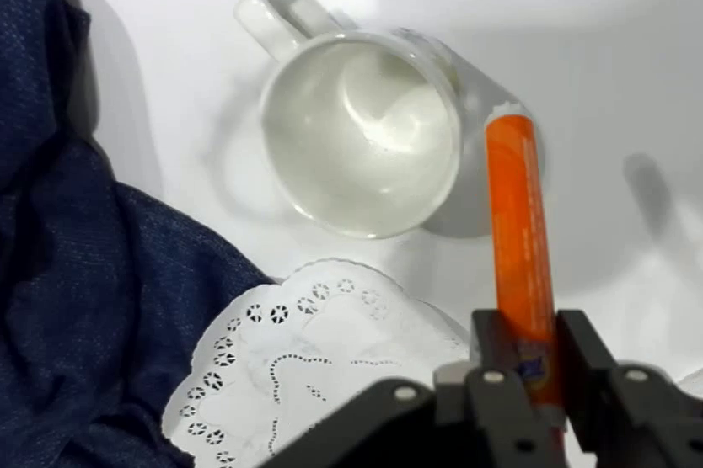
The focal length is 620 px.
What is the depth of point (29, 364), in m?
0.426
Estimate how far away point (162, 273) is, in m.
0.427
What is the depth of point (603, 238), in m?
0.376
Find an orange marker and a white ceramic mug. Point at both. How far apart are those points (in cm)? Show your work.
Orange marker: pixel (520, 238), depth ≈ 18.2 cm
White ceramic mug: pixel (359, 103), depth ≈ 35.1 cm
Offset in the image plane ≈ 10.9 cm
Depth offset = 35.1 − 18.2 = 16.9 cm
Distance = √(offset in the image plane² + depth offset²) = √(10.9² + 16.9²) = 20.1 cm
